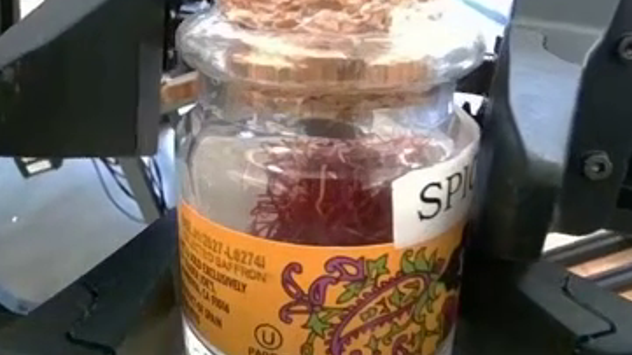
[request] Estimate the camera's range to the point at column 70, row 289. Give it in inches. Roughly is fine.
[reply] 3 inches
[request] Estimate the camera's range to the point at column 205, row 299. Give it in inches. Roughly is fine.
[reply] 3 inches
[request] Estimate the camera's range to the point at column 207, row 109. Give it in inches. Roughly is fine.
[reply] 3 inches
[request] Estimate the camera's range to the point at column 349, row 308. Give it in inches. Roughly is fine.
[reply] 3 inches
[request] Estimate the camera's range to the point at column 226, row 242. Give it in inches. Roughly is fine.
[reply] 3 inches
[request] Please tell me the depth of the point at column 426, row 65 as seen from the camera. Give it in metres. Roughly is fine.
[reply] 0.06 metres
